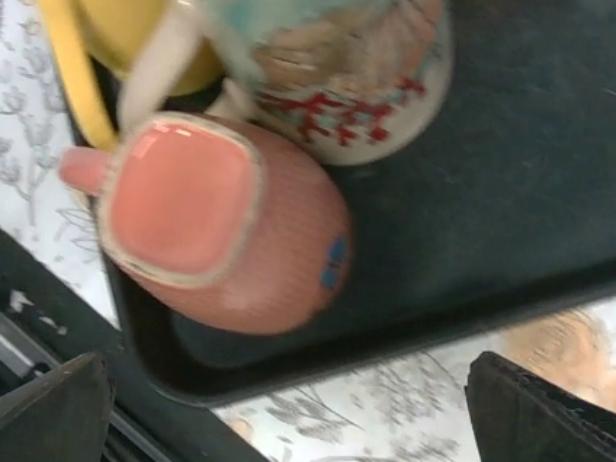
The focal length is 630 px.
Q: Taking error as where the robot ended minus where it should be, in image x increasing rightward: if it should be at the pink mug near x=223, y=211 but ended at the cream pictured mug near x=317, y=7, is the error positive or negative?
Options: negative | positive
A: positive
Q: Splitting the image with a vertical line between the cream pictured mug near x=317, y=7 and the pink mug near x=223, y=211, is the cream pictured mug near x=317, y=7 in the left or right part?
Options: right | left
A: right
Q: Sliding a ruler held flat across the picture from its bottom edge upward, which of the pink mug near x=223, y=211 or the cream pictured mug near x=317, y=7 does the ruler reach first?
Options: the cream pictured mug | the pink mug
A: the pink mug
Q: If y grows downward from the top of the photo, does the pink mug near x=223, y=211 have a bigger y than the cream pictured mug near x=317, y=7?
Options: no | yes
A: yes
